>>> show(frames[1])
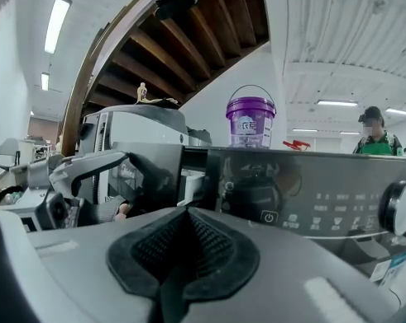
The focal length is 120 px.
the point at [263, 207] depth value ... 13 centimetres
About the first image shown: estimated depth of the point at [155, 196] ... 13 centimetres
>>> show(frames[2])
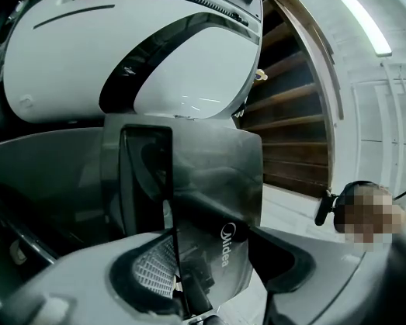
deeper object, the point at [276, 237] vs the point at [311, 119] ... the point at [311, 119]
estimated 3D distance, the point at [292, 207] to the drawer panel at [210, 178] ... 181 centimetres
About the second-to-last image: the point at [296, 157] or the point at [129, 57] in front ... the point at [296, 157]
